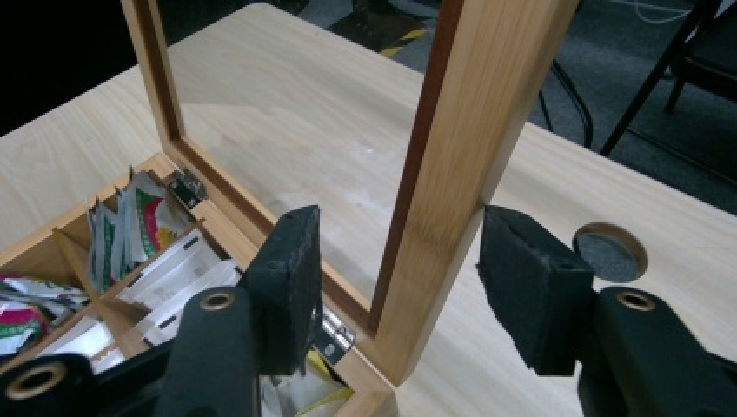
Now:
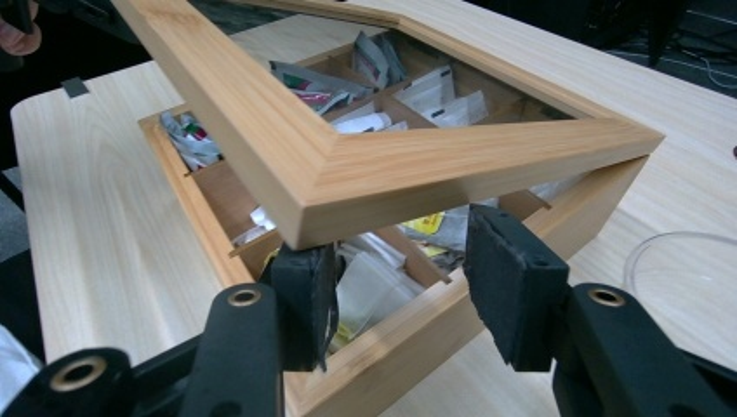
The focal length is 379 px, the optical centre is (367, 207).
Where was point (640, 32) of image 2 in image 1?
out of view
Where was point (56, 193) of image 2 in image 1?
out of view
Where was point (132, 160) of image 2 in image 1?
out of view
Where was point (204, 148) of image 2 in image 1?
out of view
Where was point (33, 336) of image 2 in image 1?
out of view
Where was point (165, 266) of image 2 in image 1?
out of view
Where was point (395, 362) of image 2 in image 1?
out of view
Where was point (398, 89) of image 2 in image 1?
[121, 287]
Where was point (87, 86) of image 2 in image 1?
out of view
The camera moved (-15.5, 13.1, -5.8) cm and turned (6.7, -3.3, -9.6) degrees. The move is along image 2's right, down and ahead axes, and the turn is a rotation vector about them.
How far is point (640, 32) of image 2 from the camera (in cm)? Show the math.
In image 1: out of view, so can't triangulate
Depth ≈ 179.4 cm
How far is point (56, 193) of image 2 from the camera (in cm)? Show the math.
In image 1: out of view, so can't triangulate
Depth ≈ 31.9 cm
